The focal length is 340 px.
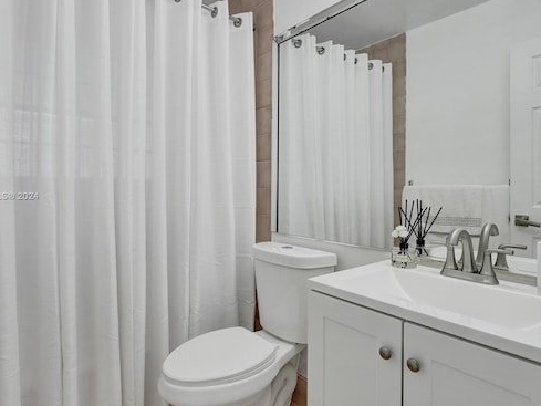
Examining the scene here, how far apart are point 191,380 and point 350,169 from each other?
1040 mm

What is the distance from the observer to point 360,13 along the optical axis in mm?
1413

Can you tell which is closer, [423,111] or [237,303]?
[423,111]

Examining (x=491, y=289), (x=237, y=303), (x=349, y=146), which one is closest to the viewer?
(x=491, y=289)

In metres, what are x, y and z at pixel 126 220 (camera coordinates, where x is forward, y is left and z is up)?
(1.41, 0.62, -0.08)

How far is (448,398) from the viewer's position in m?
0.77

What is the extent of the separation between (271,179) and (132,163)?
29.6 inches

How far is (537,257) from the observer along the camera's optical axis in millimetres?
981

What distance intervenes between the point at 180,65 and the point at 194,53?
0.10m

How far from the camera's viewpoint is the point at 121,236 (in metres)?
1.42

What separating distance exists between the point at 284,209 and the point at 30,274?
1174 mm

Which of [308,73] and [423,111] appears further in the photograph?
[308,73]

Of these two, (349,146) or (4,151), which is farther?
(349,146)

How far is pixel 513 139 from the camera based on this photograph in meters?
1.07

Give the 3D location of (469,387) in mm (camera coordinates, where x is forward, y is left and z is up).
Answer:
(744, -418, -390)

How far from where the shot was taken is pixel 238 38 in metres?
1.83

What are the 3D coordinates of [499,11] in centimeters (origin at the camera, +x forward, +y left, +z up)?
(108, -71, 59)

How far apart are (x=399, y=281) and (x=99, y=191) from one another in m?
1.20

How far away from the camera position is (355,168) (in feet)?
4.86

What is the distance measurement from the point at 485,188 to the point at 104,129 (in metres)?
1.41

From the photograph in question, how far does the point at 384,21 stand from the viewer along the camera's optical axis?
4.36ft

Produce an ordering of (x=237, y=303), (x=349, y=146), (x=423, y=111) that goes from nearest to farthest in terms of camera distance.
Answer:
(x=423, y=111), (x=349, y=146), (x=237, y=303)

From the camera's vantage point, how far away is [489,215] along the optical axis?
1118mm
